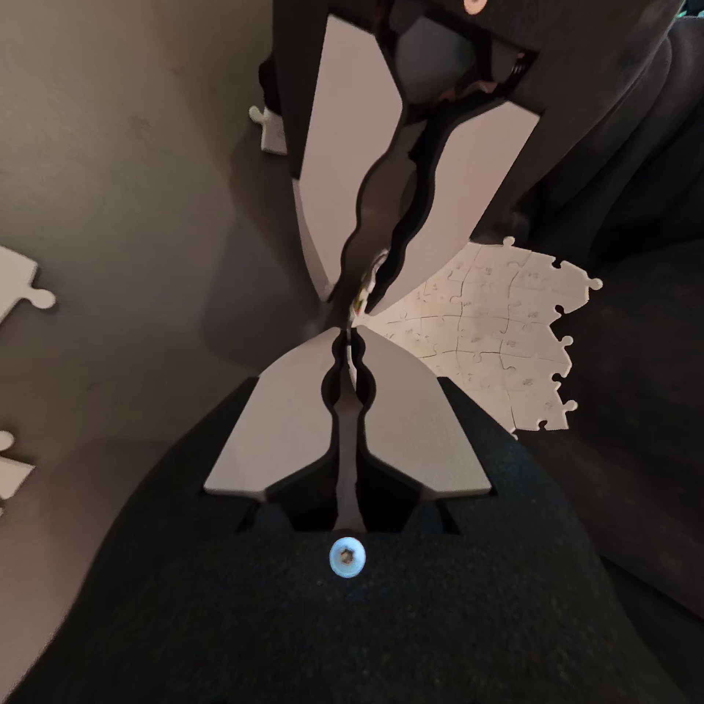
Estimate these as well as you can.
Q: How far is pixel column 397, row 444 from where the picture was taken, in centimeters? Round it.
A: 7
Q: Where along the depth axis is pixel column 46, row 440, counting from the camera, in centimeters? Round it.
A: 10
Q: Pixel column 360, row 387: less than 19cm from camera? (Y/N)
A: Y
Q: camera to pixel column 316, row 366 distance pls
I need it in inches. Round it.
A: 4
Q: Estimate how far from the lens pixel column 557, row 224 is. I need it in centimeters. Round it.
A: 31
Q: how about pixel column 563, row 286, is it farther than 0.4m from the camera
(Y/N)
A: N
